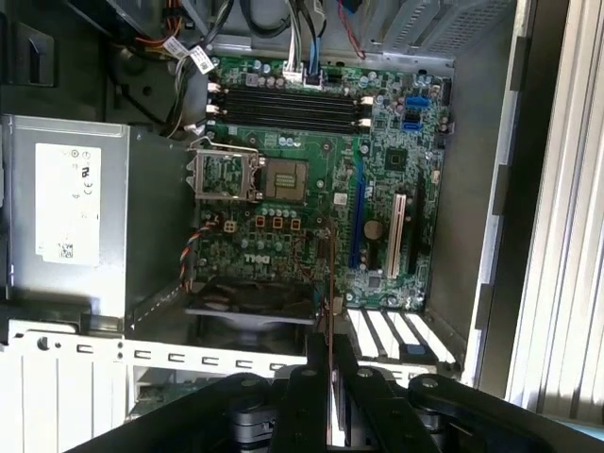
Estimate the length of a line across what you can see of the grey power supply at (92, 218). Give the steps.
Physical size ~ 12.2 cm
Opposite edges: (85, 305), (101, 124)
Apparent size = sqrt((101 - 85)**2 + (305 - 124)**2) = 182 px
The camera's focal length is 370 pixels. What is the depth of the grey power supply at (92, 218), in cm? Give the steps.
Depth = focal length * physical size / apparent size = 370 * 12.2 / 182 = 24.8 cm
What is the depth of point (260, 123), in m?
0.372
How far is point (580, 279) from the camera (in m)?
0.408
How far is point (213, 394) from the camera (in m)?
0.103
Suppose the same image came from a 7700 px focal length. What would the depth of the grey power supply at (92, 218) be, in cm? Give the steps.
Depth = focal length * physical size / apparent size = 7700 * 12.2 / 182 = 516.2 cm
